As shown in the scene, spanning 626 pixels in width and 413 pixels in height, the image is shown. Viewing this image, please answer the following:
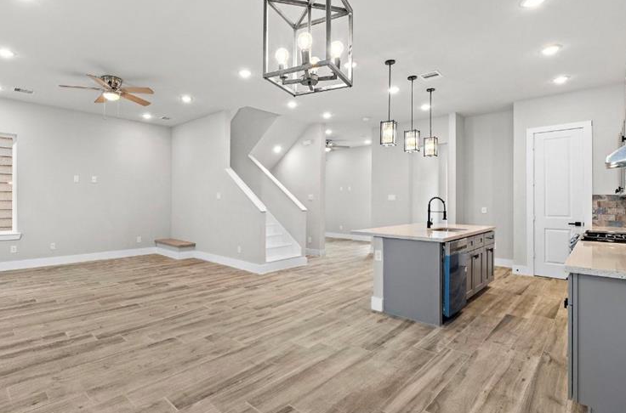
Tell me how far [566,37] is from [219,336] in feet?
14.6

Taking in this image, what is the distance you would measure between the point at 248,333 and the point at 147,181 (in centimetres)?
536

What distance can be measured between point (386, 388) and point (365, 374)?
22cm

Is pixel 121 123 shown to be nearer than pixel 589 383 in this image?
No

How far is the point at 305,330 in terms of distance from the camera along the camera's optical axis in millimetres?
3619

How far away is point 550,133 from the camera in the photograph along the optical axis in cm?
622

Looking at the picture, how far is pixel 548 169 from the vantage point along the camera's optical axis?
20.5 ft

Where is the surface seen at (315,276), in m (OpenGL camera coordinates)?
(0.00, -1.11, -6.04)

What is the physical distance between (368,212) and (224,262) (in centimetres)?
572

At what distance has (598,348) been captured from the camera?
7.53ft

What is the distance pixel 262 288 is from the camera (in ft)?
16.9

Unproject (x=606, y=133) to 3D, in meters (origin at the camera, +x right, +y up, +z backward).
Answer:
(4.15, 1.06, -5.81)

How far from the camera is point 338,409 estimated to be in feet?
7.59

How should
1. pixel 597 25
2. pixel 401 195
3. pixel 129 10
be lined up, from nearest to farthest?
pixel 129 10
pixel 597 25
pixel 401 195

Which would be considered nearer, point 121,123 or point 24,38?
point 24,38

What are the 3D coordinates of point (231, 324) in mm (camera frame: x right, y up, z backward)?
(-823, -1163, -3686)

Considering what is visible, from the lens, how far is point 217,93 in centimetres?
560

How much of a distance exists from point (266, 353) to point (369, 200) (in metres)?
8.77

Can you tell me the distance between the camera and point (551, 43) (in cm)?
409

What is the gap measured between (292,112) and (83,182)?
4.20m

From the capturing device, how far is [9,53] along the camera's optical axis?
3.81 meters

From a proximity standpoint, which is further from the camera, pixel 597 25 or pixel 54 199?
pixel 54 199

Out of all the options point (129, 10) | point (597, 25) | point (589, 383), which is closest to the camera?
point (589, 383)
